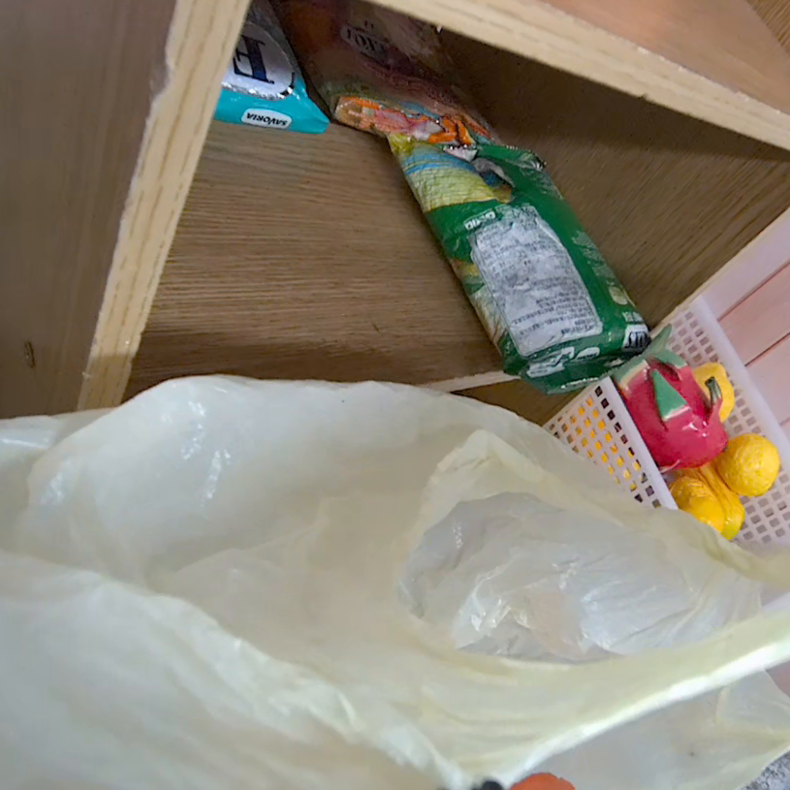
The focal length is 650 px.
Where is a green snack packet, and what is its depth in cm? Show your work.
Pixel: (553, 306)
Endpoints: (448, 150), (596, 378)
Apparent size = sqrt((596 - 448)^2 + (378 - 150)^2) = 272 px
Real size: about 13.2 cm
Distance = focal length * real size / apparent size = 650 * 13.2 / 272 = 31.5 cm
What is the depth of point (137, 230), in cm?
13.5
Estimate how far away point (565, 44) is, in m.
0.152
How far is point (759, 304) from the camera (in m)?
0.667
